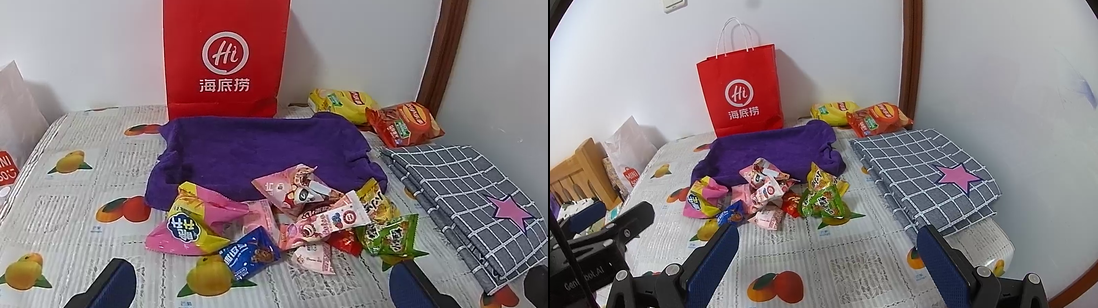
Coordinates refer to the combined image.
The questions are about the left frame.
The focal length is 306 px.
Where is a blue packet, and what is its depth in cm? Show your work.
Position in the image: (249, 256)
Endpoints: (241, 238), (260, 270)
Apparent size = √((260 − 241)² + (270 − 238)²) = 37 px
Real size ≈ 4.4 cm
Depth = focal length × real size ÷ apparent size = 306 × 4.4 ÷ 37 = 36.4 cm
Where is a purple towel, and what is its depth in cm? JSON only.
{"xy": [264, 153], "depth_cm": 53.5}
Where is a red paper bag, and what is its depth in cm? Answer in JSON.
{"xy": [225, 53], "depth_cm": 52.1}
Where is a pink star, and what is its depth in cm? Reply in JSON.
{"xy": [511, 213], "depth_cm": 41.0}
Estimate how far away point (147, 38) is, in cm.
57.5
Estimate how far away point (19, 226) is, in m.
0.34
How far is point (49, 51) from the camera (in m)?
0.53
